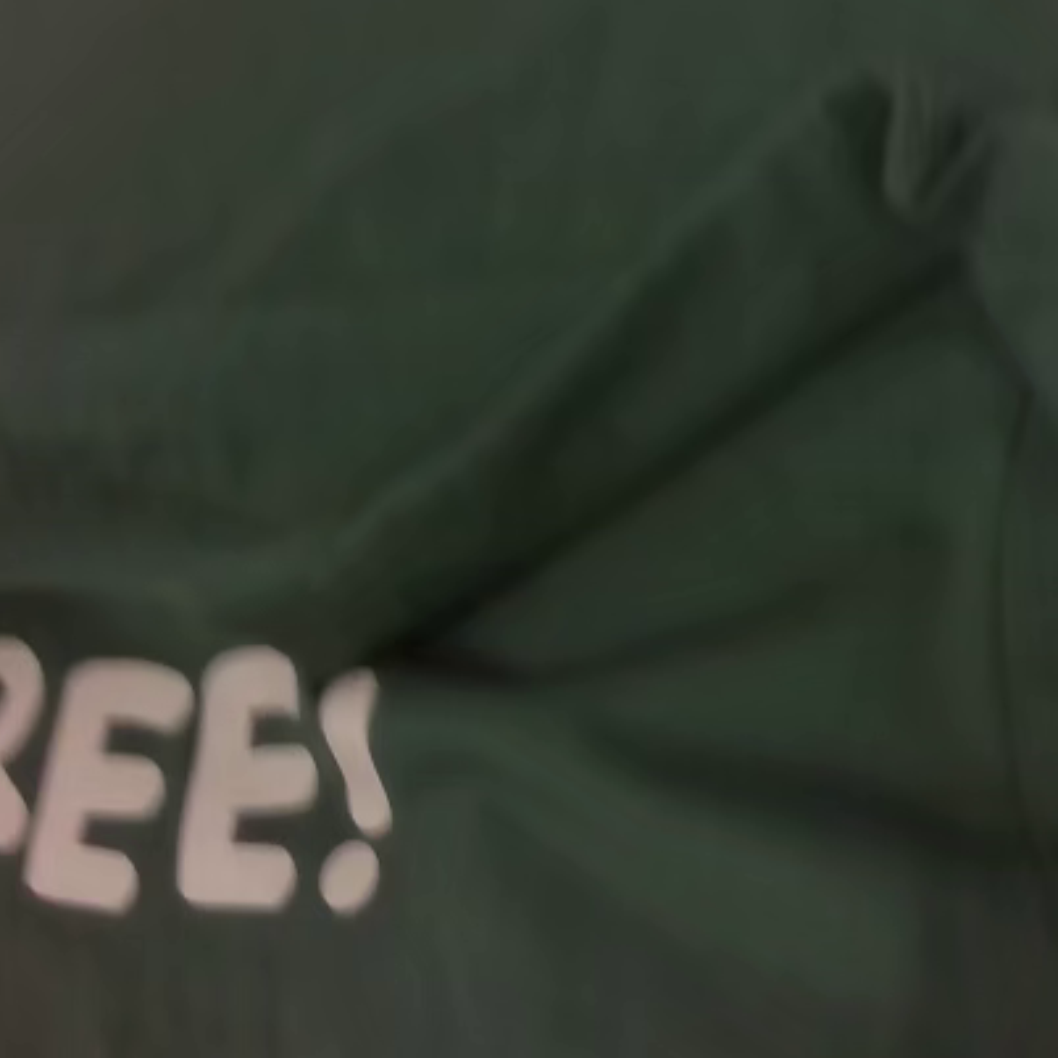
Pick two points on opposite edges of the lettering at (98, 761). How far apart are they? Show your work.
True size ≈ 5.7 cm
Endpoints: (93, 911), (103, 658)
Size in the image = √((103 − 93)² + (911 − 658)²) = 253 px
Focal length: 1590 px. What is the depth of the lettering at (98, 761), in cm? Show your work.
Distance = focal length × true size ÷ size in the image = 1590 × 5.7 ÷ 253 = 35.8 cm
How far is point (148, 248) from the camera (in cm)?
41.1
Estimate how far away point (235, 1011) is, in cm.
32.1
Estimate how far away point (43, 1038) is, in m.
0.34
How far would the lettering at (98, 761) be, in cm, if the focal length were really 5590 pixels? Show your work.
Distance = focal length × true size ÷ size in the image = 5590 × 5.7 ÷ 253 = 125.9 cm
